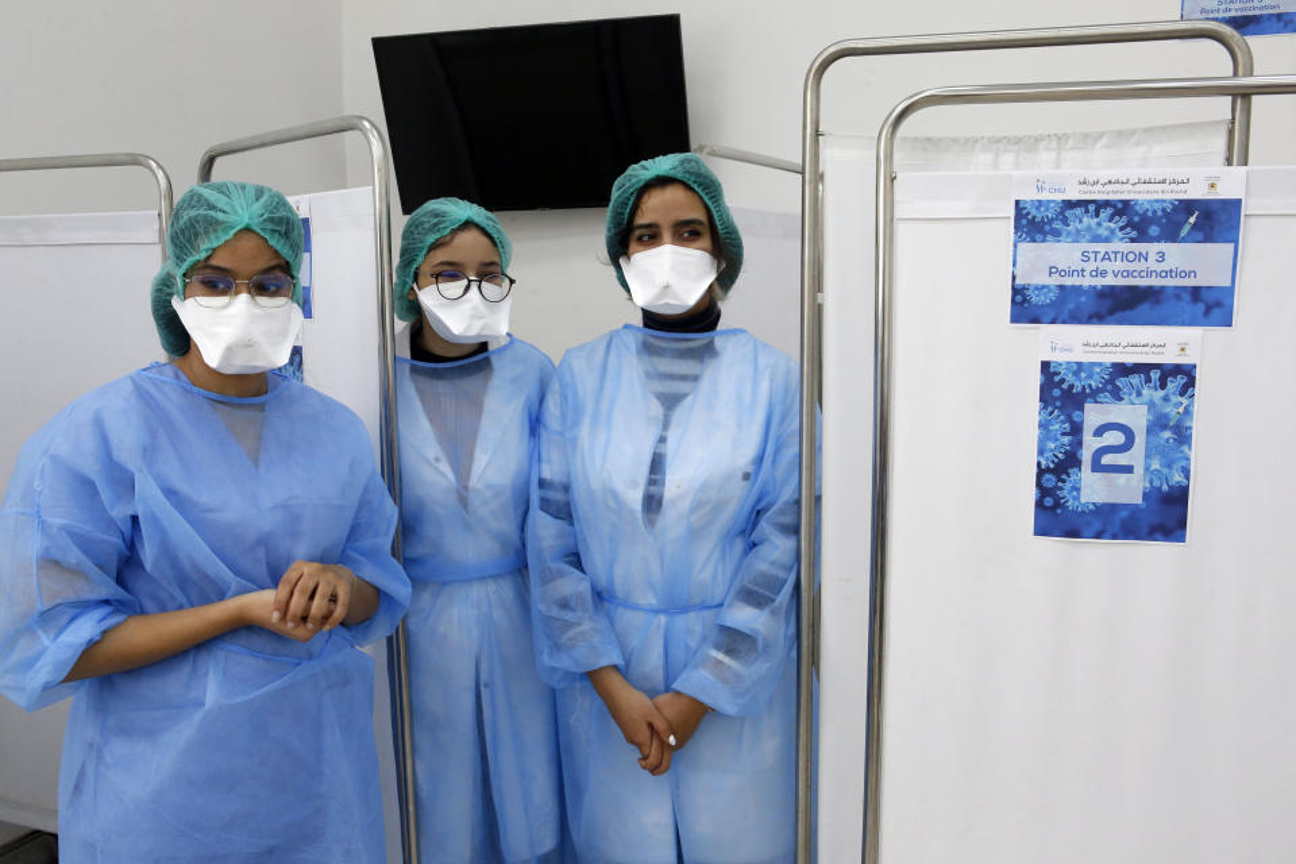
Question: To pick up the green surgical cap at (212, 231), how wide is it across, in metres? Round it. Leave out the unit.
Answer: 0.2

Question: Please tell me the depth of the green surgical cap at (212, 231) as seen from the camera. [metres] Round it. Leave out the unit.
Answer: 1.7

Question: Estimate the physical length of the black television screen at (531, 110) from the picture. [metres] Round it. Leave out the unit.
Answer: 0.8

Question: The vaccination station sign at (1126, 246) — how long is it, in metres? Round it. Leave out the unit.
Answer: 0.3

